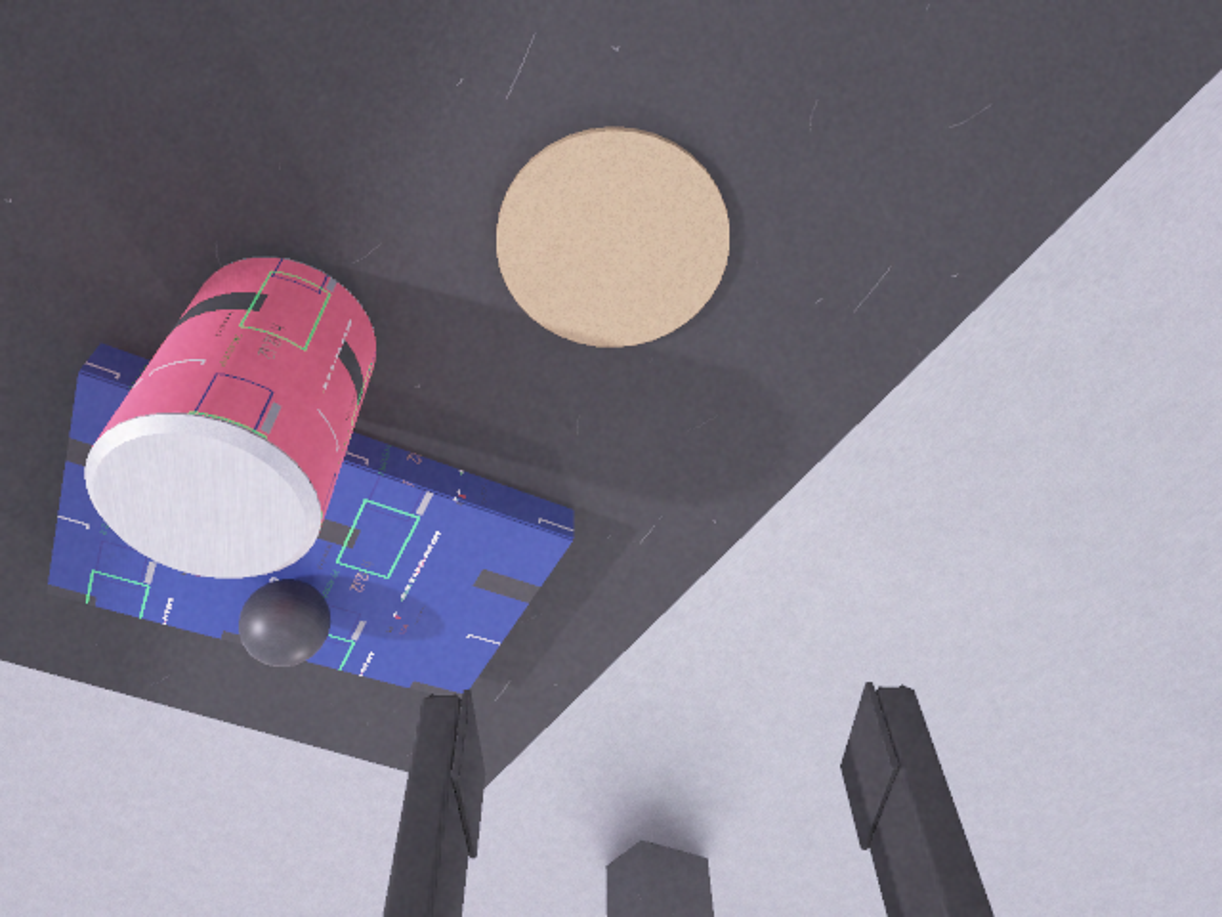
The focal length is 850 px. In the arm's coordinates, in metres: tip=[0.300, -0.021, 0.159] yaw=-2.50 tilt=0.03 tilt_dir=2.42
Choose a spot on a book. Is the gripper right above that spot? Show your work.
Book: at (377, 556)
Spot straight below the gripper: (618, 169)
Error right in the image ~ -0.121 m
Error up in the image ~ -0.188 m
Image right, in the arm's axes = (cos(yaw), sin(yaw)) = (cos(-2.50), sin(-2.50)) = (-0.801, -0.598)
Image up, in the arm's axes = (-sin(yaw), cos(yaw)) = (0.598, -0.801)
Move = error right * image right + error up * image up = -0.121 * (-0.801, -0.598) + (-0.188) * (0.598, -0.801) = (-0.016, 0.223) m
Target = tip + move = (0.300, -0.021) + (-0.016, 0.223) = (0.284, 0.202) m
Distance to move = sqrt((-0.016)**2 + 0.223**2) = 0.224 m
Lined up (within 0.02 m)? 0.224 >= 0.02, so no
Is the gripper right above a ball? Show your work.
Ball: at (285, 623)
Spot straight below the gripper: (618, 169)
Error right in the image ~ -0.159 m
Error up in the image ~ -0.196 m
Image right, in the arm's axes = (cos(yaw), sin(yaw)) = (cos(-2.50), sin(-2.50)) = (-0.801, -0.598)
Image up, in the arm's axes = (-sin(yaw), cos(yaw)) = (0.598, -0.801)
Move = error right * image right + error up * image up = -0.159 * (-0.801, -0.598) + (-0.196) * (0.598, -0.801) = (0.010, 0.252) m
Target = tip + move = (0.300, -0.021) + (0.010, 0.252) = (0.310, 0.231) m
Distance to move = sqrt(0.010**2 + 0.252**2) = 0.252 m
Lined up (within 0.02 m)? 0.252 >= 0.02, so no
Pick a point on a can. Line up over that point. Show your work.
Can: at (237, 423)
Spot straight below the gripper: (618, 169)
Error right in the image ~ -0.121 m
Error up in the image ~ -0.038 m
Image right, in the arm's axes = (cos(yaw), sin(yaw)) = (cos(-2.50), sin(-2.50)) = (-0.801, -0.598)
Image up, in the arm's axes = (-sin(yaw), cos(yaw)) = (0.598, -0.801)
Move = error right * image right + error up * image up = -0.121 * (-0.801, -0.598) + (-0.038) * (0.598, -0.801) = (0.074, 0.103) m
Target = tip + move = (0.300, -0.021) + (0.074, 0.103) = (0.374, 0.082) m
Distance to move = sqrt(0.074**2 + 0.103**2) = 0.127 m
Already lined up (within 0.02 m)? 0.127 >= 0.02, so no
